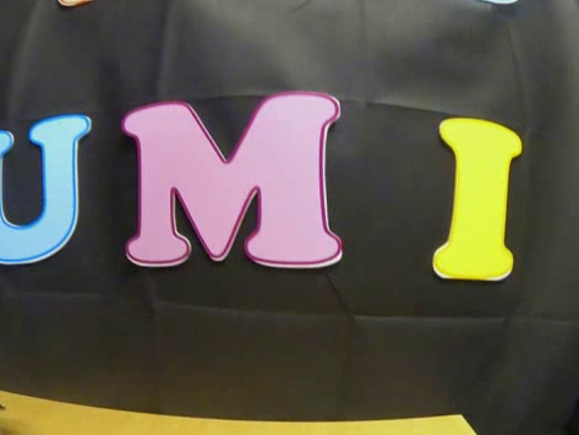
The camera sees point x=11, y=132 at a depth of 23.1 inches.
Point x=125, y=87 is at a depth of 23.6 inches.
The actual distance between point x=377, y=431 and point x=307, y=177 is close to 18.9 inches.
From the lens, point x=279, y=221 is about 22.9 inches away.
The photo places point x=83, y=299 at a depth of 22.7 inches.
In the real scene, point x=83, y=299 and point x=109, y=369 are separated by 5.8 inches, point to point.
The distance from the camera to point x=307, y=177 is 23.1 inches.
